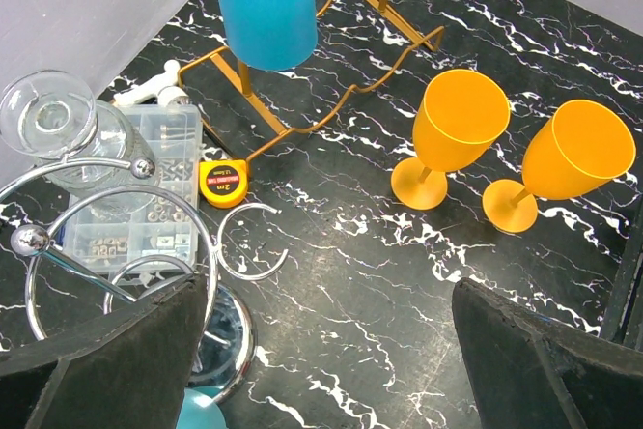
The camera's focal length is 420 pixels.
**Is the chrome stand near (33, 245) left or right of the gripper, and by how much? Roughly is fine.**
Left by 123 millimeters.

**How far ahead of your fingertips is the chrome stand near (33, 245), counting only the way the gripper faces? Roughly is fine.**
25 millimeters.

